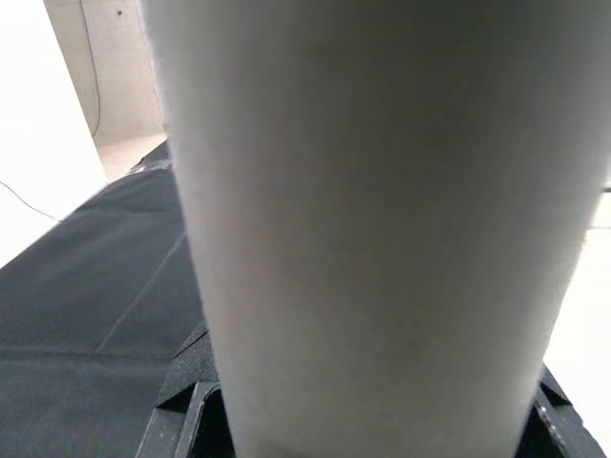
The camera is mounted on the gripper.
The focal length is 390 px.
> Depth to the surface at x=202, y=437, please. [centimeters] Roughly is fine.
6 centimeters
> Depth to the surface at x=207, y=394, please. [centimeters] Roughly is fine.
6 centimeters
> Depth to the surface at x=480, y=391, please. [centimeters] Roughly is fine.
6 centimeters
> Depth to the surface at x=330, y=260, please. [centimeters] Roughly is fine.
5 centimeters
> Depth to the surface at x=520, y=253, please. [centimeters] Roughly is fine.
5 centimeters
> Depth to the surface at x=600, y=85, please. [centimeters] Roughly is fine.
4 centimeters
